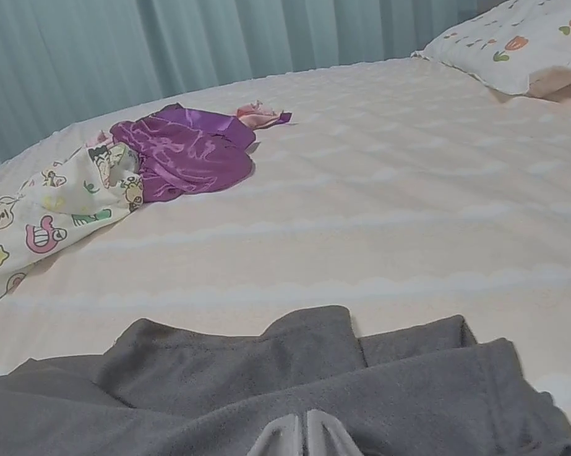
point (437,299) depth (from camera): 173 millimeters.
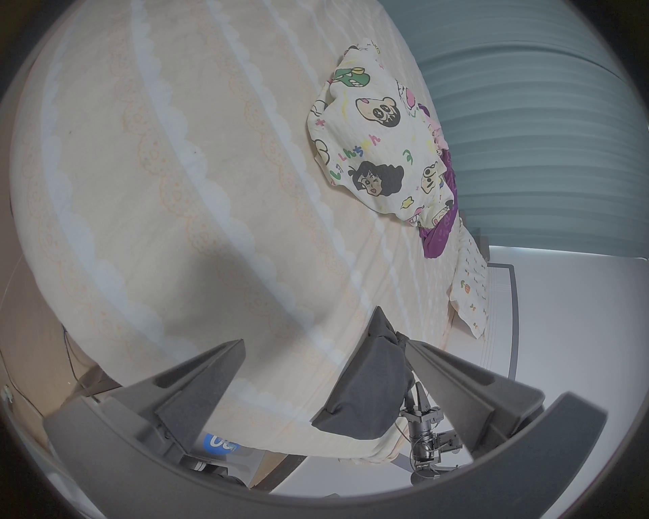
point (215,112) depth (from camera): 84 millimeters.
